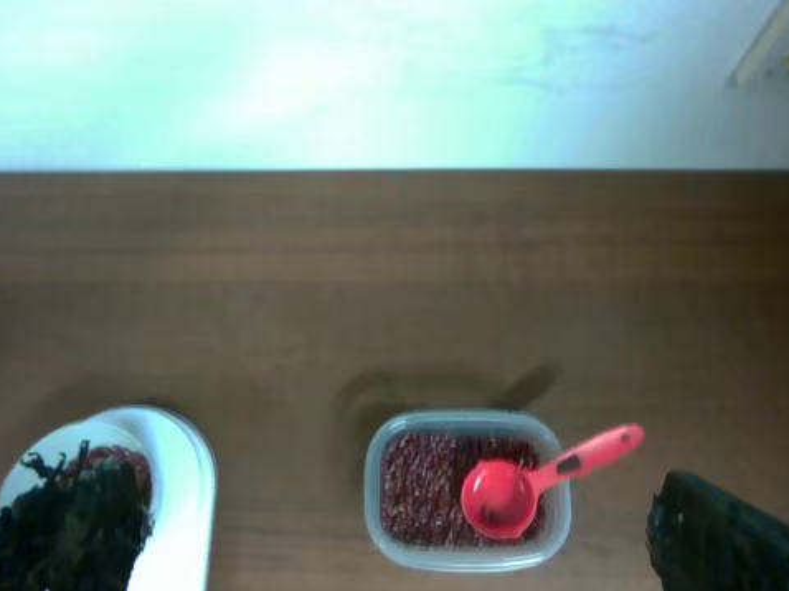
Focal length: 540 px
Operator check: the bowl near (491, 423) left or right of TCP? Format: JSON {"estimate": "right"}
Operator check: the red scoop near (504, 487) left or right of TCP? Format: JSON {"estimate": "right"}
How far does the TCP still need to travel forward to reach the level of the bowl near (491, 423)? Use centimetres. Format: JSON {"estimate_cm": 29.5}
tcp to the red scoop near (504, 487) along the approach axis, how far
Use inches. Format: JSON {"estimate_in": 10.4}
